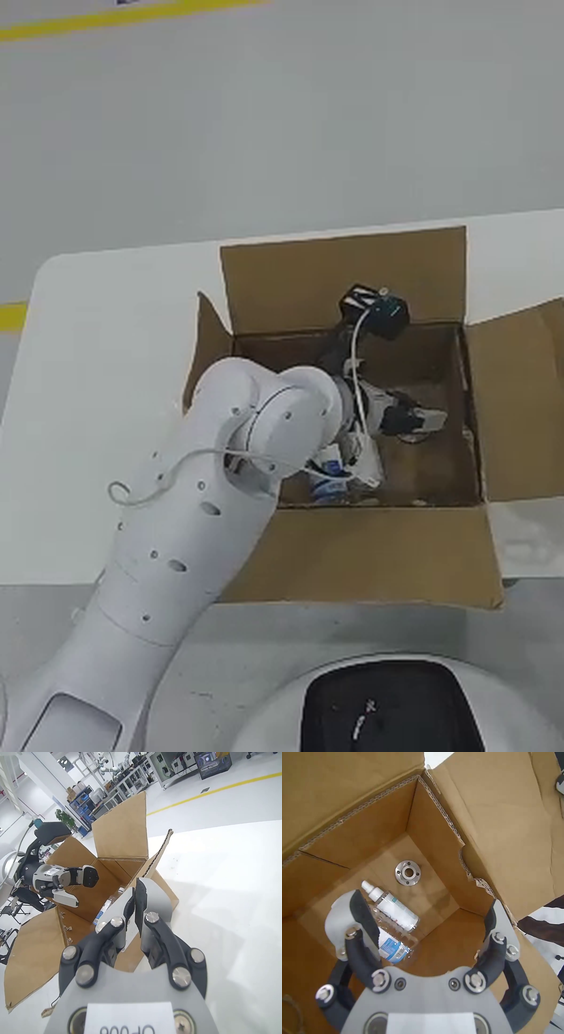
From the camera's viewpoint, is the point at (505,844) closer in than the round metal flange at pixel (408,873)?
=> Yes
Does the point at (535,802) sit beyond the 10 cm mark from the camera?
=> Yes
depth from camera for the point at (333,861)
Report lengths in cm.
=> 17.9 cm
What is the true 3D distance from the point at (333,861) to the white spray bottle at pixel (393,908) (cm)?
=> 12.6 cm
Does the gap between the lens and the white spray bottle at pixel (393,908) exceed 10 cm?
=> Yes
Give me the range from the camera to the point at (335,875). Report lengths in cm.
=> 23.0 cm
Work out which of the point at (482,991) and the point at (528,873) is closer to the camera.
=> The point at (482,991)
